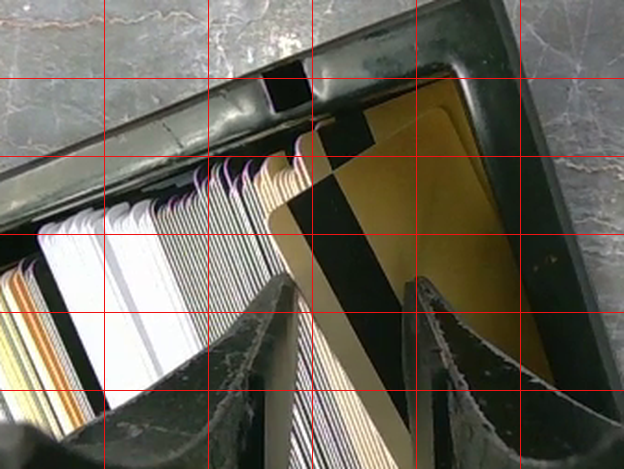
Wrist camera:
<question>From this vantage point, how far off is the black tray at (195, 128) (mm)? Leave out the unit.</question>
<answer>121</answer>
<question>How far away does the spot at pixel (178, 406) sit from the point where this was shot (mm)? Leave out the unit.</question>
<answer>86</answer>
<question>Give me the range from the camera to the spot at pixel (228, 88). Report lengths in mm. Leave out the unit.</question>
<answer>117</answer>
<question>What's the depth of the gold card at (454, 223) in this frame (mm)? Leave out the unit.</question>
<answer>152</answer>
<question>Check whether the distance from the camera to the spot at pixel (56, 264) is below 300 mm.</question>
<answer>yes</answer>
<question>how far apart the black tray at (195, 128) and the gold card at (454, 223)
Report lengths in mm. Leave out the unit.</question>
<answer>60</answer>
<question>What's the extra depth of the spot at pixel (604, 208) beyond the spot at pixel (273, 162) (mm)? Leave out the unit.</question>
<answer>25</answer>
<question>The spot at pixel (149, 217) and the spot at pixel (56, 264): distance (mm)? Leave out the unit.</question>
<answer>28</answer>
